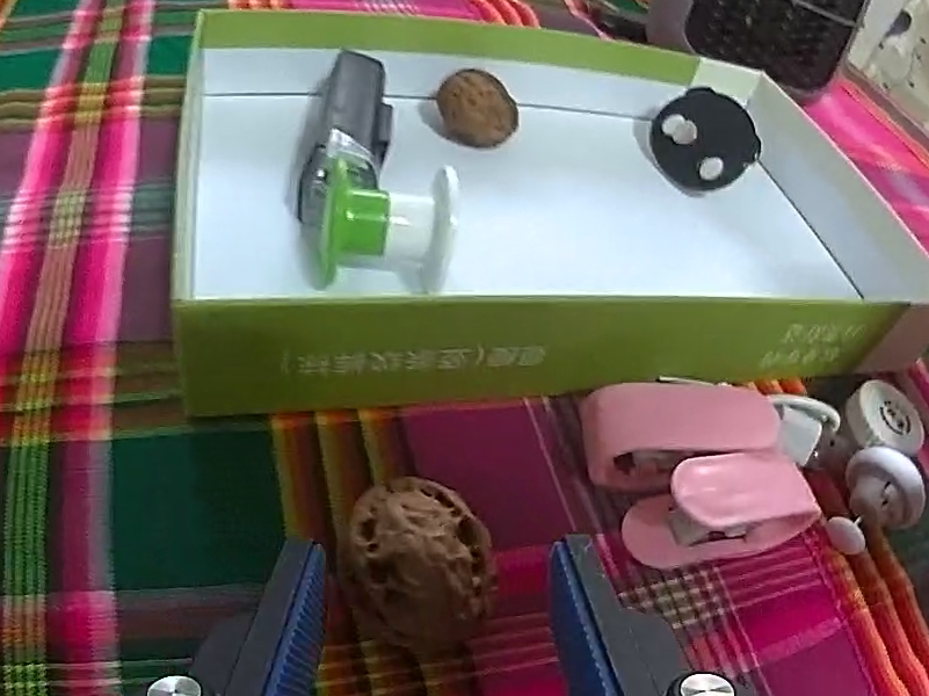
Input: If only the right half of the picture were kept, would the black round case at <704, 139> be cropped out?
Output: no
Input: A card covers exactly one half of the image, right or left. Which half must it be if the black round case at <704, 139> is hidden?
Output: right
